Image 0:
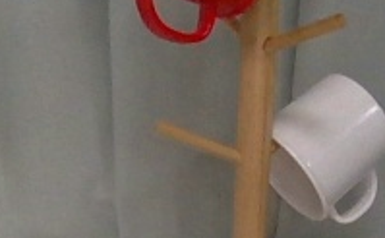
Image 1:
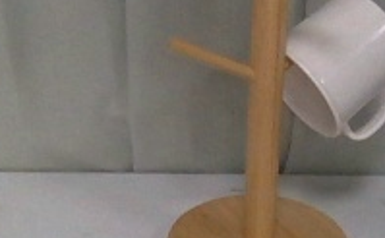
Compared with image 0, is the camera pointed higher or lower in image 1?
lower
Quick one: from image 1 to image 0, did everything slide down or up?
down
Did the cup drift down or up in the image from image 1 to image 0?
down
